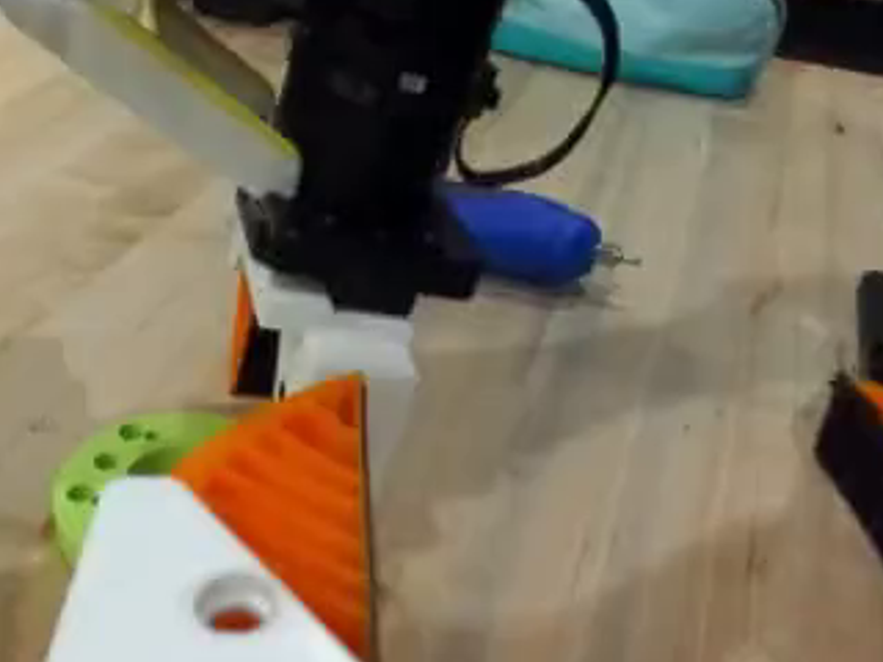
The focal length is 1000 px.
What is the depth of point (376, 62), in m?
0.271
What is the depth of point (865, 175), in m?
0.699
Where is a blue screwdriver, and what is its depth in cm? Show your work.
Location: (539, 238)
Opposite edges: (527, 283), (548, 200)
Size in the image = √((548 - 527)² + (283 - 200)²) = 86 px
Physical size ≈ 4.5 cm
Distance = focal length · physical size / size in the image = 1000 · 4.5 / 86 = 52.3 cm
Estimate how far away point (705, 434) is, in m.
0.451
